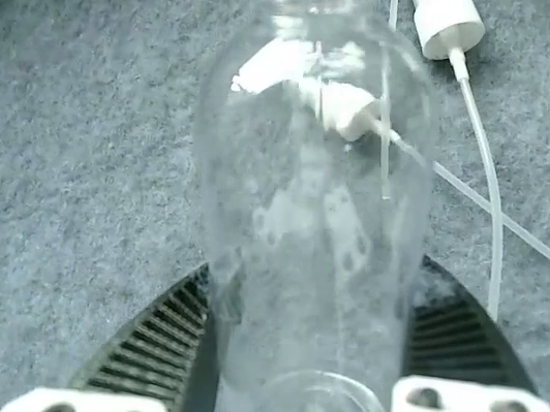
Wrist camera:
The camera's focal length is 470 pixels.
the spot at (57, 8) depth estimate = 26.3 centimetres
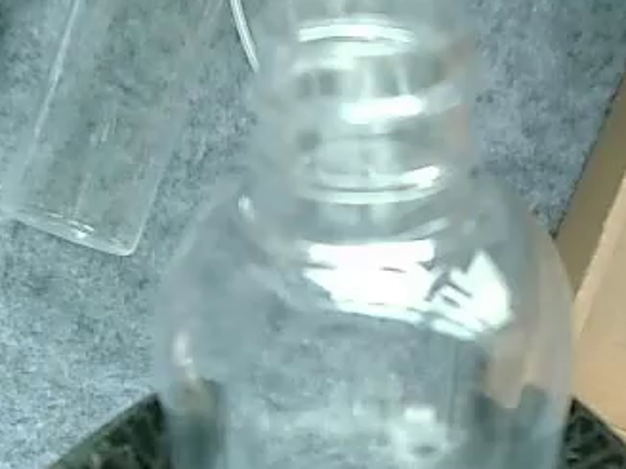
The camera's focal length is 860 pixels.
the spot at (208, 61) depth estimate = 28.0 centimetres
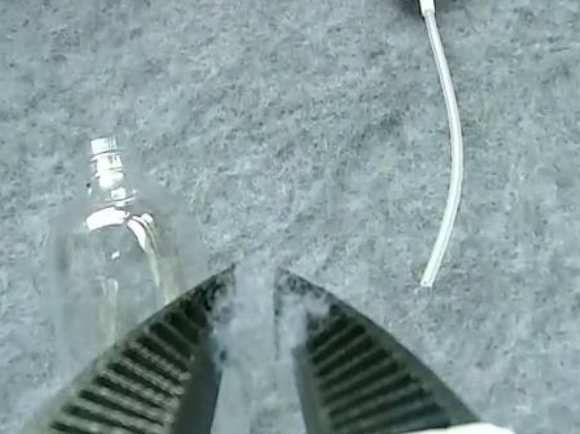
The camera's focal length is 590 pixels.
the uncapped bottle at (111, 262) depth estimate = 18.3 centimetres
